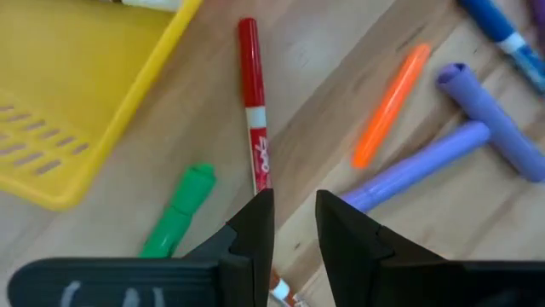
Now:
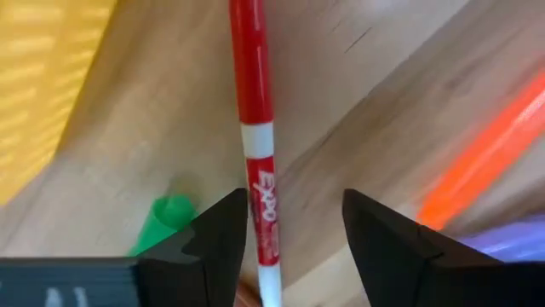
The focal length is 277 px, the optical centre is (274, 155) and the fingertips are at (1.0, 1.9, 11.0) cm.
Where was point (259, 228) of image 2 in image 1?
[258, 177]
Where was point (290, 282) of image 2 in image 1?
[278, 227]
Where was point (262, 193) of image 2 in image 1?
[261, 151]
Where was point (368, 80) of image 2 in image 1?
[311, 86]
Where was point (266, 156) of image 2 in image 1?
[262, 127]
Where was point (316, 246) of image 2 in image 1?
[294, 195]
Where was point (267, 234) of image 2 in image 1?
[264, 181]
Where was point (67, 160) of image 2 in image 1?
[119, 148]
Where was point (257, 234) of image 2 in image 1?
[257, 181]
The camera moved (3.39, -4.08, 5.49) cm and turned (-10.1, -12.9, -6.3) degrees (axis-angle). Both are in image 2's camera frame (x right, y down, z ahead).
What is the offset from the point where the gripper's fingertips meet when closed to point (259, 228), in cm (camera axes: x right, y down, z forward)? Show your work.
Match in image 1: (258, 177)
Lens distortion: small
Without the rotation = (258, 177) rotated by (10.1, 12.9, 6.3) degrees = (321, 129)
Disparity in y = 129 - 228 = -99 px
Pixels from centre = 129 - 155 = -26 px
Depth = (focal length · move down - pixels from centre · move ahead) / disparity = (277 · (-4.08) - (-26) · 5.49) / (-99) = (-1130.16 - (-142.74)) / (-99) = -987.42 / (-99) = 10.0 cm
Right of the camera = (x - centre x) · depth / focal length = (259 - 274) · 10.0 / 277 = -0.5 cm
Down from the camera = (y - centre y) · depth / focal length = (228 - 155) · 10.0 / 277 = 2.6 cm
Offset = (right, down, depth) - fingertips = (-0.5, 2.6, 10.0) - (1.0, 1.9, 11.0) = (-1.5, 0.7, -1.0) cm
Between the fingers? yes
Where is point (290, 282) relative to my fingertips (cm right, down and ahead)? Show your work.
Match in image 1: (278, 227)
Lens distortion: small
Without the rotation = (278, 227) rotated by (10.1, 12.9, 6.3) degrees = (335, 181)
Disparity in y = 181 - 282 = -101 px
Pixels from centre = 181 - 155 = 26 px
Depth = (focal length · move down - pixels from centre · move ahead) / disparity = (277 · (-4.08) - 26 · 5.49) / (-101) = (-1130.16 - 142.74) / (-101) = -1272.9 / (-101) = 12.6 cm
Right of the camera = (x - centre x) · depth / focal length = (290 - 274) · 12.6 / 277 = 0.7 cm
Down from the camera = (y - centre y) · depth / focal length = (282 - 155) · 12.6 / 277 = 5.8 cm
Offset = (right, down, depth) - fingertips = (0.7, 5.8, 12.6) - (1.0, 1.9, 11.0) = (-0.3, 3.9, 1.6) cm
Between the fingers? no
